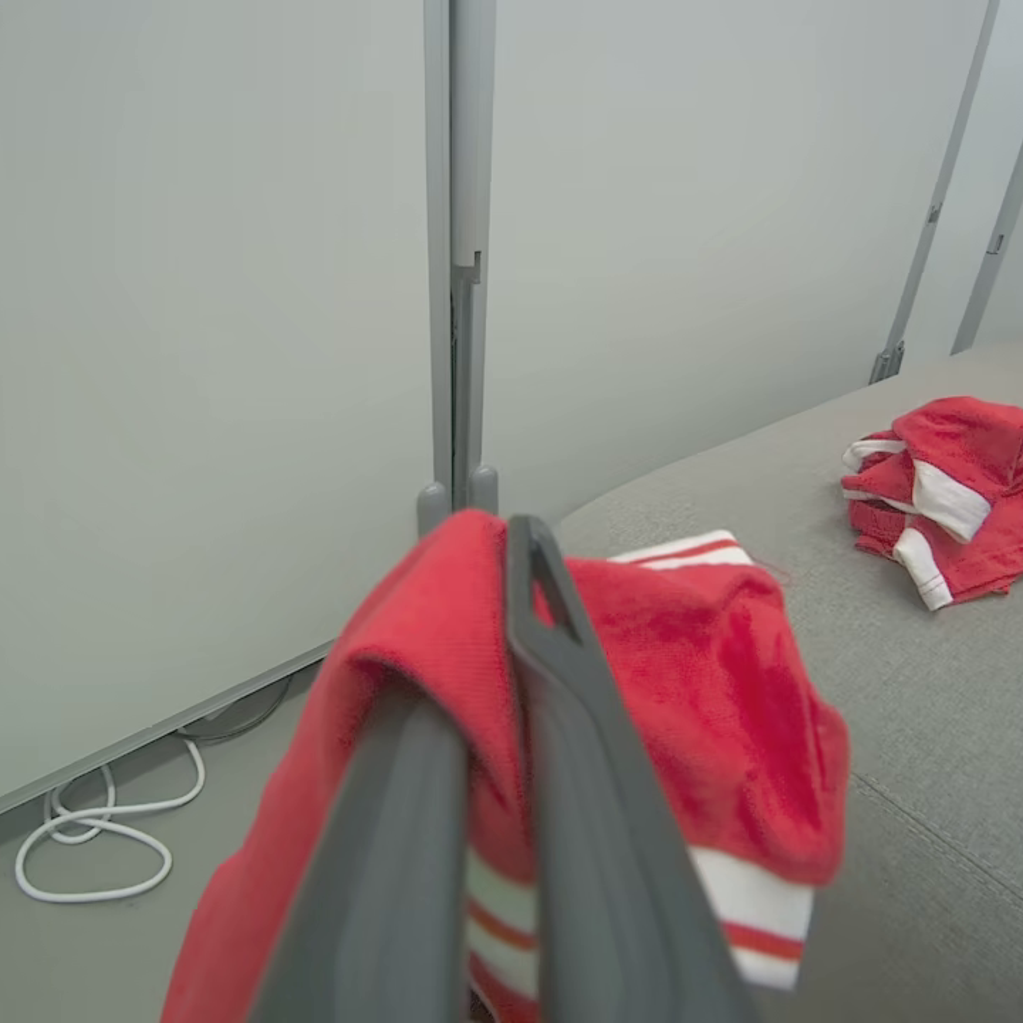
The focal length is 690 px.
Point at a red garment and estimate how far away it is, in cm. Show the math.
Pixel: (954, 473)
Endpoints: (932, 403), (977, 595)
Apparent size = √((977 − 932)² + (595 − 403)²) = 197 px
Actual size ≈ 12.9 cm
Depth = focal length × actual size / apparent size = 690 × 12.9 / 197 = 45.2 cm
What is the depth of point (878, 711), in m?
0.388
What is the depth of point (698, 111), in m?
0.815
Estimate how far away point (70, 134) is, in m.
0.463
